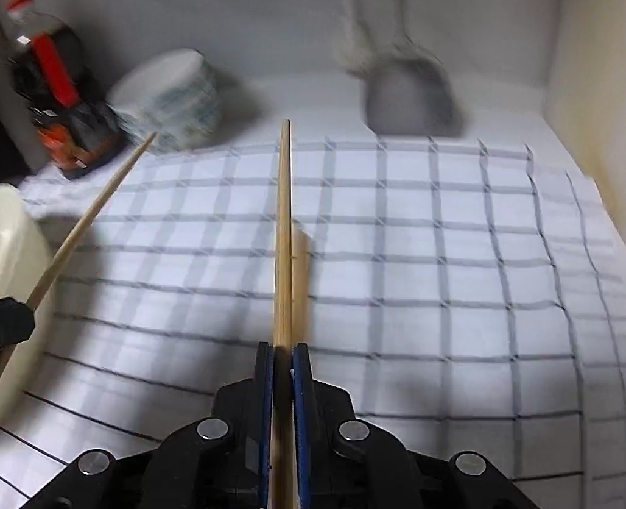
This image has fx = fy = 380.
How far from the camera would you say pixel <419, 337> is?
23.2cm
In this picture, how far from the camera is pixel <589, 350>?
20.3cm
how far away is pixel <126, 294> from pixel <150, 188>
12.8cm
